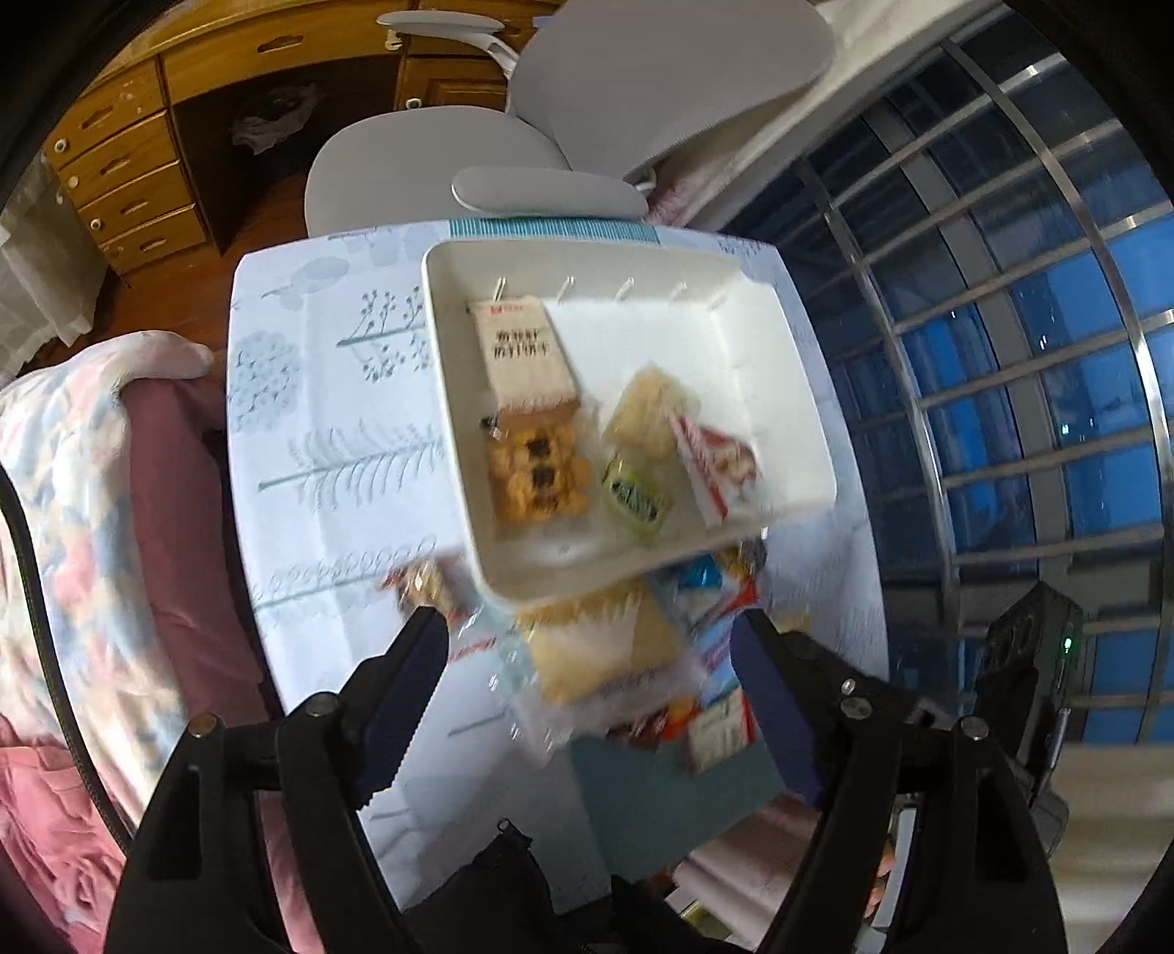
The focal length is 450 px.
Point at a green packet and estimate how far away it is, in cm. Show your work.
Pixel: (642, 505)
Opposite edges: (605, 471), (662, 525)
Apparent size = √((662 − 605)² + (525 − 471)²) = 79 px
Physical size ≈ 6.5 cm
Distance = focal length × physical size ÷ apparent size = 450 × 6.5 ÷ 79 = 37.0 cm
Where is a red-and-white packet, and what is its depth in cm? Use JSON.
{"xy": [719, 465], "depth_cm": 35.1}
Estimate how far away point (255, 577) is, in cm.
26.4
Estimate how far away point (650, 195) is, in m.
0.61
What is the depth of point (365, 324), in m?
0.32
